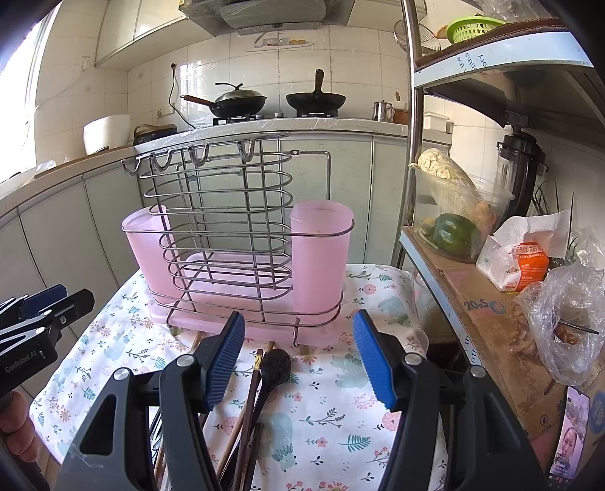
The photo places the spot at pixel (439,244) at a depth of 40 centimeters.
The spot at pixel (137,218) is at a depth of 23 centimeters.
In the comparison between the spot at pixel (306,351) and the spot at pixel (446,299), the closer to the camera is the spot at pixel (306,351).
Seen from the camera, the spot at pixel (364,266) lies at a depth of 40 centimeters.
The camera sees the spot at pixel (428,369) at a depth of 7 centimeters.
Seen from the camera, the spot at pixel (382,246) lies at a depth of 109 centimeters.
